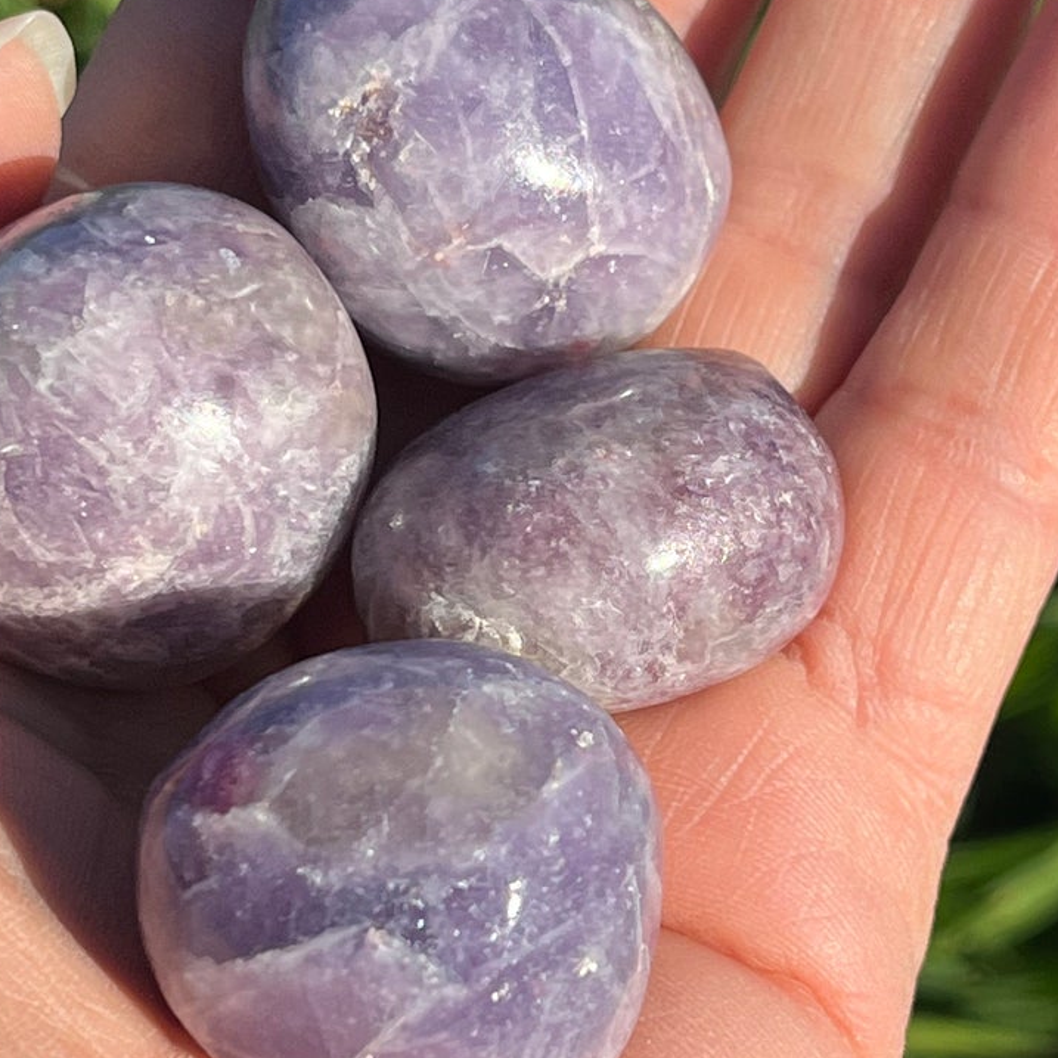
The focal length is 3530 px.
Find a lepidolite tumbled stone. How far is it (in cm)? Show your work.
Position in the image: (405, 887)
Opposite edges: (143, 859), (654, 921)
Size in pixels = √((654 - 143)² + (921 - 859)²) = 515 px
Real size ≈ 3.8 cm
Distance = focal length · real size / size in pixels = 3530 · 3.8 / 515 = 26.0 cm
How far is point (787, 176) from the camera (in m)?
0.332
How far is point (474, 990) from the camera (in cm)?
25.7
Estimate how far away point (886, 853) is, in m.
0.294
